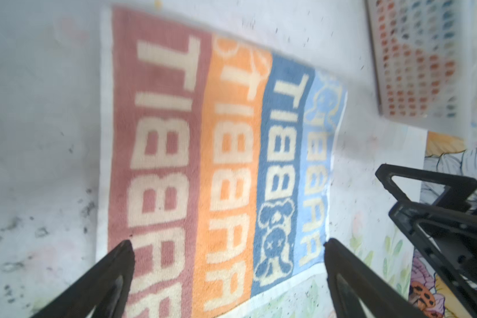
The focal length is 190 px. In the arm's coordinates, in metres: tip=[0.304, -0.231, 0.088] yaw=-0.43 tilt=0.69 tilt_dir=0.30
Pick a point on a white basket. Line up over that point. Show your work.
White basket: pixel (426, 9)
Going straight down, the gripper lands at: (179, 205)
Offset right in the image ≈ 0.276 m
Offset up in the image ≈ 0.194 m
Image right, in the arm's axes = (cos(yaw), sin(yaw)) = (cos(-0.43), sin(-0.43)) = (0.909, -0.417)
Image up, in the arm's axes = (-sin(yaw), cos(yaw)) = (0.417, 0.909)
Move = offset right × image right + offset up × image up = 0.276 × (0.909, -0.417) + 0.194 × (0.417, 0.909) = (0.332, 0.061) m
Target = tip + move = (0.304, -0.231) + (0.332, 0.061) = (0.636, -0.170) m
Length of the move = √(0.332² + 0.061²) = 0.338 m
Lined up to begin with (within 0.02 m)? 0.338 ≥ 0.02, so no
